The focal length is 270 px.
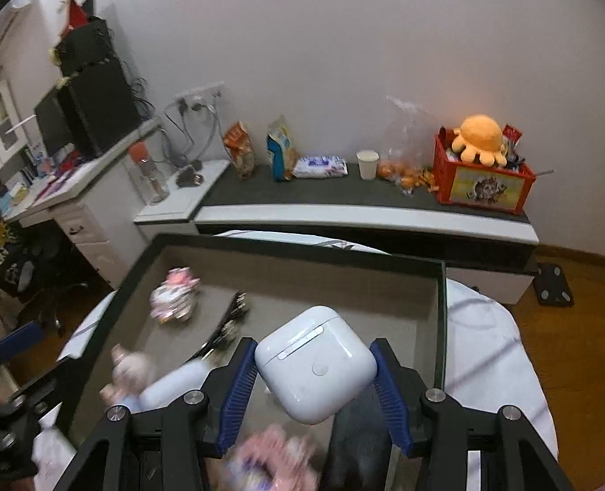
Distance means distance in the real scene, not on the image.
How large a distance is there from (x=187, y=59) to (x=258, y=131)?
0.44 m

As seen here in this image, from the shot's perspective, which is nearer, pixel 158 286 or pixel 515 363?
pixel 515 363

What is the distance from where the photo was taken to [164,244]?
270mm

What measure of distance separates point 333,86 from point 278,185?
413mm

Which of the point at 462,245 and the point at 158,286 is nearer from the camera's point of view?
the point at 158,286

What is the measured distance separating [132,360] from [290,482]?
0.15 m

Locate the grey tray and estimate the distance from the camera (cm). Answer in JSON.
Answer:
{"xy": [300, 279], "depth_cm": 24.2}

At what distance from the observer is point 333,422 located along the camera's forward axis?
0.17 m

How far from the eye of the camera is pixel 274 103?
0.93 m

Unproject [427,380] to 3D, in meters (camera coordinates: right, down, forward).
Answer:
(0.085, 0.090, 0.155)

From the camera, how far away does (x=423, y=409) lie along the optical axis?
0.06 meters

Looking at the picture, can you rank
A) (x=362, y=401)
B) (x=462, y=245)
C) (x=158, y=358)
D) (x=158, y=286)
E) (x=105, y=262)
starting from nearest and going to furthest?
1. (x=362, y=401)
2. (x=158, y=358)
3. (x=158, y=286)
4. (x=462, y=245)
5. (x=105, y=262)

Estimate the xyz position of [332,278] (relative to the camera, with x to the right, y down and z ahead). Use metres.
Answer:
(0.025, 0.028, 0.229)

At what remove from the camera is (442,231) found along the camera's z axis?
0.72 m

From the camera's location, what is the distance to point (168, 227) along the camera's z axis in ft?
3.11

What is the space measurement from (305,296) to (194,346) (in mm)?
114

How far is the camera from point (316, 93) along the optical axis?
86.9 centimetres

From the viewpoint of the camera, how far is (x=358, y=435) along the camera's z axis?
14.5 cm

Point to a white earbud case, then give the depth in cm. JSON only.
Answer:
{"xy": [316, 363], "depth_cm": 9.3}
